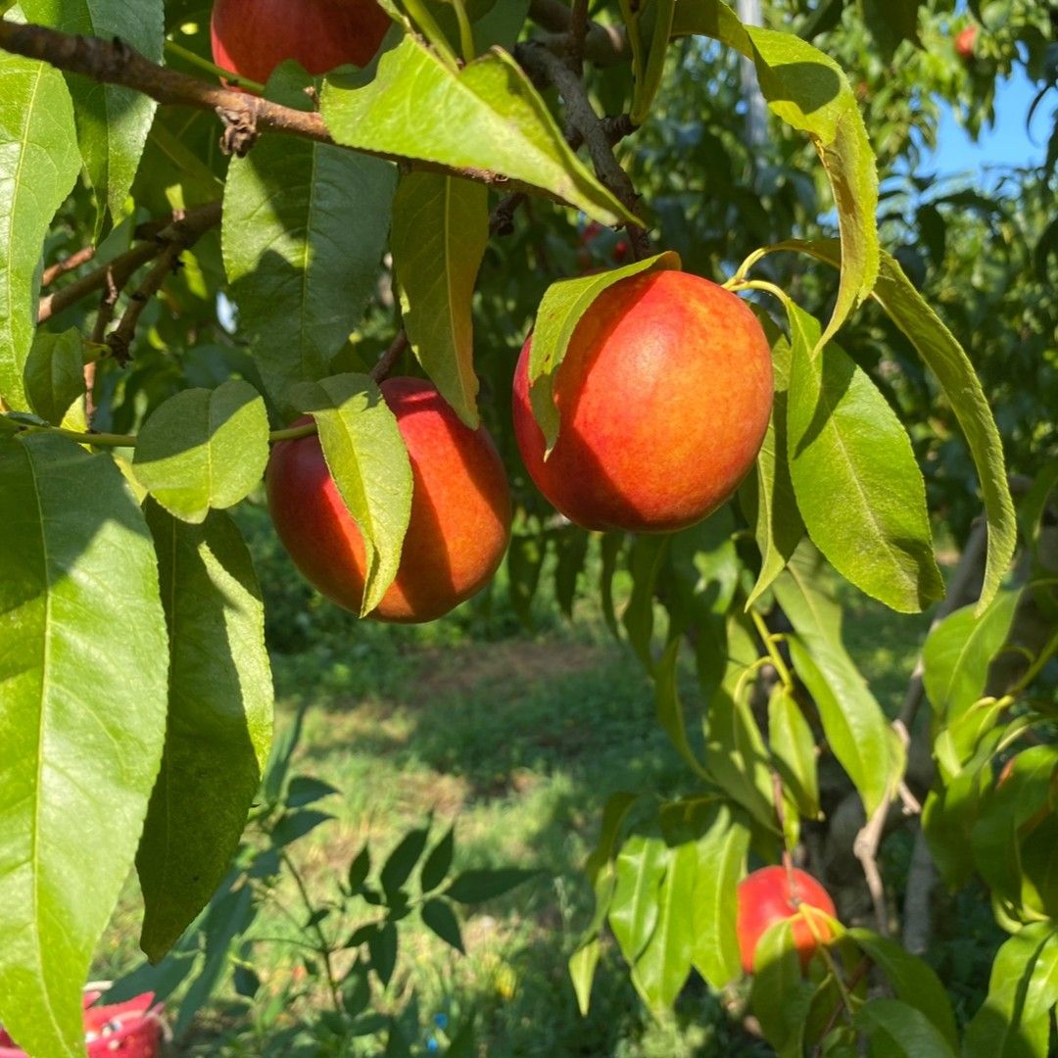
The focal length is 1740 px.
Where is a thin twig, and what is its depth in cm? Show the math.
Position in the image: (587, 131)
Edge pixels: (530, 42), (649, 252)
Span in pixels = sqrt((649 - 530)^2 + (252 - 42)^2) = 241 px
Physical span: about 6.8 cm
Depth = focal length * physical span / span in pixels = 1740 * 6.8 / 241 = 49.1 cm
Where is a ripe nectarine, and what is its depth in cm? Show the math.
Position in the image: (651, 405)
Edge pixels: (571, 520), (730, 294)
Span in pixels = sqrt((730 - 571)^2 + (520 - 294)^2) = 276 px
Physical span: about 7.7 cm
Depth = focal length * physical span / span in pixels = 1740 * 7.7 / 276 = 48.5 cm
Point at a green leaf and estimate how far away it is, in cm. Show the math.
Position in the image: (203, 719)
Edge pixels: (156, 961), (222, 513)
Span in pixels = sqrt((222 - 156)^2 + (961 - 513)^2) = 453 px
Physical span: about 11.5 cm
Depth = focal length * physical span / span in pixels = 1740 * 11.5 / 453 = 44.2 cm
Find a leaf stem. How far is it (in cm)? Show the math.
Position in the image: (317, 931)
Edge pixels: (286, 853), (341, 1012)
Span in pixels = sqrt((341 - 286)^2 + (1012 - 853)^2) = 168 px
Physical span: about 9.6 cm
Depth = focal length * physical span / span in pixels = 1740 * 9.6 / 168 = 99.4 cm
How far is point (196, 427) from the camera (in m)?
0.455
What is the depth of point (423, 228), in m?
0.496
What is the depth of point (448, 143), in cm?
36.6
